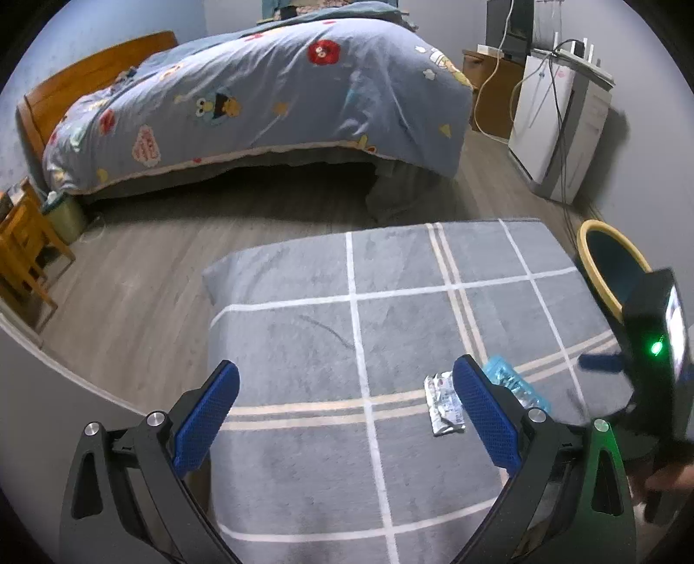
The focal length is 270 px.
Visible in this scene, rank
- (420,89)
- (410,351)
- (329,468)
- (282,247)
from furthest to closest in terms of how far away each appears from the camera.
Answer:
(420,89) > (282,247) > (410,351) > (329,468)

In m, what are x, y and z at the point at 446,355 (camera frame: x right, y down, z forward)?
(0.101, 0.071, 0.254)

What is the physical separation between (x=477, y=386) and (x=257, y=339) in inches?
9.12

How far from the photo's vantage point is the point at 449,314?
283mm

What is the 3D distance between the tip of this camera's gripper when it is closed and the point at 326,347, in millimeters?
137

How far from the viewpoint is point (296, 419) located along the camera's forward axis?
21.9 cm

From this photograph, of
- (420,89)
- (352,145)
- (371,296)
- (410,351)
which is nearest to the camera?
(410,351)

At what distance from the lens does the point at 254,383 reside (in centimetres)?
23.8

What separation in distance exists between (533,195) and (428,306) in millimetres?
939

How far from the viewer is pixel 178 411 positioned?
0.226ft

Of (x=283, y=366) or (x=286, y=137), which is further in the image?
(x=286, y=137)

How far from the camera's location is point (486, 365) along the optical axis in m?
0.242

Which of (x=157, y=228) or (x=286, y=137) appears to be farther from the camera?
(x=157, y=228)

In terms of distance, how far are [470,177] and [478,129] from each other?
0.663 metres

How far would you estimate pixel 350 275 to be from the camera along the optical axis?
12.50 inches

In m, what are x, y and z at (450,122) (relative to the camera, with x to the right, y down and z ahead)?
(0.232, -0.370, 0.490)

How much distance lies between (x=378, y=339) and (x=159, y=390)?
1.632 feet

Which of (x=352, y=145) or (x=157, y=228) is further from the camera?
(x=157, y=228)

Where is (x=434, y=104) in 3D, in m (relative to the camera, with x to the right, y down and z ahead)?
(0.192, -0.402, 0.466)

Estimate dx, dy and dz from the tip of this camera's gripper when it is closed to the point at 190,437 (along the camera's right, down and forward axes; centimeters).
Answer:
(-4.9, 1.2, -6.8)

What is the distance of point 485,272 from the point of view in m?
0.314

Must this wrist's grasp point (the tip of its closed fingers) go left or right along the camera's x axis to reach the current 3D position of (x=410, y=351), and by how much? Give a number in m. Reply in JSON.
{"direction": "right", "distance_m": 0.063}

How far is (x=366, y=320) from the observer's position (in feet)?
0.922

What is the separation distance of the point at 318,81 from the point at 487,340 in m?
0.612

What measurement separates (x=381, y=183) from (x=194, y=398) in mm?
689

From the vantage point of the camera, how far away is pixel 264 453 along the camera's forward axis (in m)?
0.197

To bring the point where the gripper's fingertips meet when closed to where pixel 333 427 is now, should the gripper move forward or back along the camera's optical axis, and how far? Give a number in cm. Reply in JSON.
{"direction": "forward", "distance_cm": 8.4}
